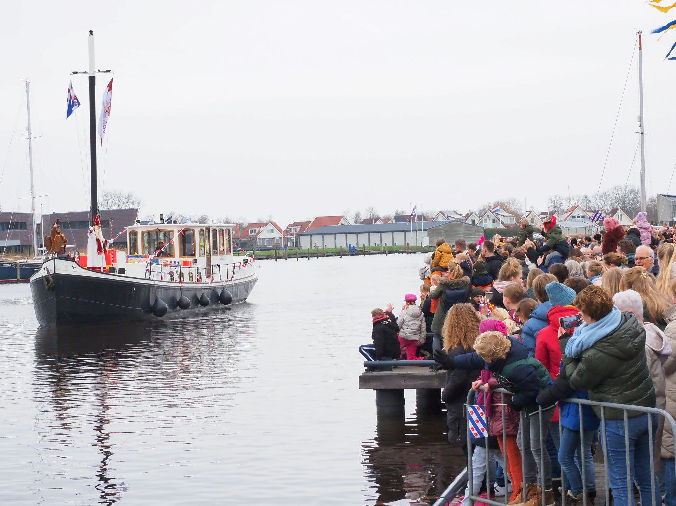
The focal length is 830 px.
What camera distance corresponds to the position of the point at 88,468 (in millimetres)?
10784

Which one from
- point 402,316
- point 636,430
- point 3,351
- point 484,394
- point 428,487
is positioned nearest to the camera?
point 636,430

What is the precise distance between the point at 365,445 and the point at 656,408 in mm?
6110

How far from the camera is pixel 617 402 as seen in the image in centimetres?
545

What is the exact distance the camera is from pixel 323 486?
31.3ft

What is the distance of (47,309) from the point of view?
30240 mm

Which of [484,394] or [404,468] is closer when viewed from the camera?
[484,394]

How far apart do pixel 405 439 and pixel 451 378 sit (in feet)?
12.9

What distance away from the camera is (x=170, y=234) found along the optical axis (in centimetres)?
3562

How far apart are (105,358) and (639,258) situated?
16276 millimetres

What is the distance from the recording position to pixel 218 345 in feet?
81.2

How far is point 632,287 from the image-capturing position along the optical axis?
6.57 meters

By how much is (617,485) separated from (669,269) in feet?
10.7

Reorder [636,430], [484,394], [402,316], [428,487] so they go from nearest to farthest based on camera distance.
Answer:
[636,430] < [484,394] < [428,487] < [402,316]

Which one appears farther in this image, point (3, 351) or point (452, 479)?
point (3, 351)

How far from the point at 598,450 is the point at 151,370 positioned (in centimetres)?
1412

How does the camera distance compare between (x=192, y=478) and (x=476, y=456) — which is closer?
(x=476, y=456)

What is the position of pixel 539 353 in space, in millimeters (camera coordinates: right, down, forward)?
(1627, 811, 6666)

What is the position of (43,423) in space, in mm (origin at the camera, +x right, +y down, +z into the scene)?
(-4918, 2841, 13753)

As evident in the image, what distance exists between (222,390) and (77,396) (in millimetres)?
2871

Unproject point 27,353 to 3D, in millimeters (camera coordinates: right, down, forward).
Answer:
(-9111, 2940, 24203)

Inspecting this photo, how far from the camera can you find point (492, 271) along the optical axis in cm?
1318

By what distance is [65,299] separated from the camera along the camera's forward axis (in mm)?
29914
